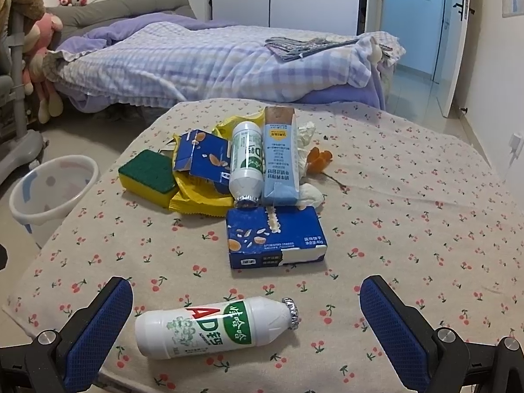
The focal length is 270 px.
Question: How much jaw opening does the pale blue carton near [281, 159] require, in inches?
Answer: Maybe 1.4 inches.

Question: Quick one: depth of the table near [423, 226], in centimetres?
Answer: 30.0 centimetres or so.

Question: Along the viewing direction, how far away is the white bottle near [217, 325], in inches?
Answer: About 6.6 inches.

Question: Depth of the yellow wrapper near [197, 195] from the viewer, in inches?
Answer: Depth: 11.8 inches.

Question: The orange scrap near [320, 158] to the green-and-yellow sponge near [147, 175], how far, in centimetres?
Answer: That's roughly 23.1 centimetres.

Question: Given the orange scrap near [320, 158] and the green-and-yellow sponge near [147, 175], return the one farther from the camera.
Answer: That's the orange scrap.

